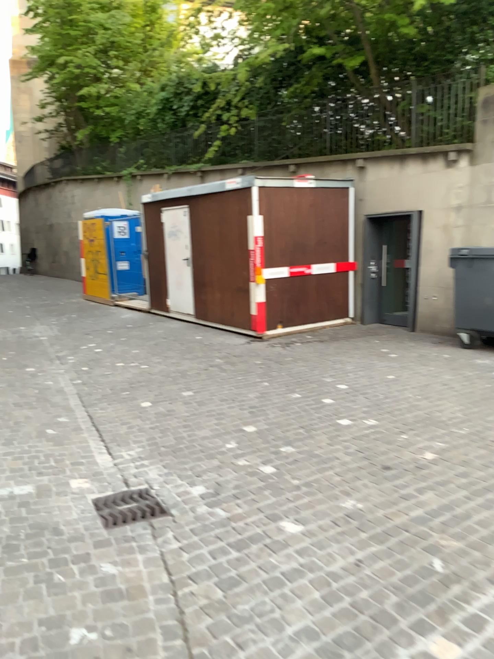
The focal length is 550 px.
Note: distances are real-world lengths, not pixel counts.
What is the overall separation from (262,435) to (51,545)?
1.97 meters

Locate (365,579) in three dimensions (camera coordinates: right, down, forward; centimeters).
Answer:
(53, 113, 247)

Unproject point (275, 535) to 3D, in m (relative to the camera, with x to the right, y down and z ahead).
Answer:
(0.14, 1.10, 2.88)

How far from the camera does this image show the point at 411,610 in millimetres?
2248

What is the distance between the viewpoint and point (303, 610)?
2285mm

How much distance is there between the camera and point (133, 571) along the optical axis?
258cm

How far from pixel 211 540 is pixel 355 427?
1.97 m

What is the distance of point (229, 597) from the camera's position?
2381mm

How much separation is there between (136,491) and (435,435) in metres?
2.29

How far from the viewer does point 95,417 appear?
16.1 feet

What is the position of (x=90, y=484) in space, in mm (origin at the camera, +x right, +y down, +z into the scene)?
(-1043, 1032, 3611)

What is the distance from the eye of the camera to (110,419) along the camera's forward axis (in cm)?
486

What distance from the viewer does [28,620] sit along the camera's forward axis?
2.22 m

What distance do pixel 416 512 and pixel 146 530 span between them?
1.50 meters

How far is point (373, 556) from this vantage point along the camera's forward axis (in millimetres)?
2643

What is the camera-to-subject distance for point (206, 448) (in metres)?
4.20
